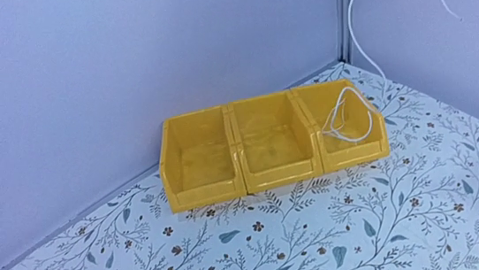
The yellow plastic bin at (199, 166) measures 12.0 cm across.
Comparing how far the metal corner post and the yellow three-compartment bin at (260, 143) are from the camera, the nearer is the yellow three-compartment bin.
Looking through the camera, the yellow plastic bin at (199, 166) is about 52.9 cm away.
